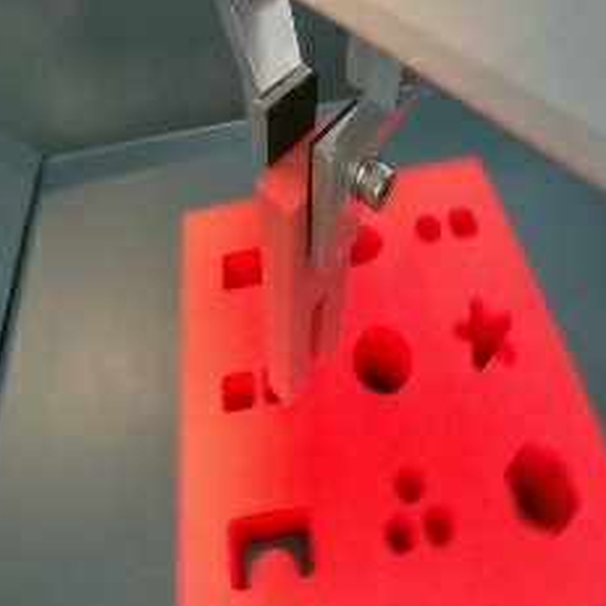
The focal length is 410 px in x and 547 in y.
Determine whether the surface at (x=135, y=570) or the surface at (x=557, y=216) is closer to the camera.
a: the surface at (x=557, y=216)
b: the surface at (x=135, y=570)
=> b
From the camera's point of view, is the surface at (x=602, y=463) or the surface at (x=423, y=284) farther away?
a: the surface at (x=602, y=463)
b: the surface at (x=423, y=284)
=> b
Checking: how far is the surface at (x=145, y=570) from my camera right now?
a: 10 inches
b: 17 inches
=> a
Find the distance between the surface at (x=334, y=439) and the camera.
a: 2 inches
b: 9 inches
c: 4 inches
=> b
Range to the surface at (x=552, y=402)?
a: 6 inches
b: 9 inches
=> b
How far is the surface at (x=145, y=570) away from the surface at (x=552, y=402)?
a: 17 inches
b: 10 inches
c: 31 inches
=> b
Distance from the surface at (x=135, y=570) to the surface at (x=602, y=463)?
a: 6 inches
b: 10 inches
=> b
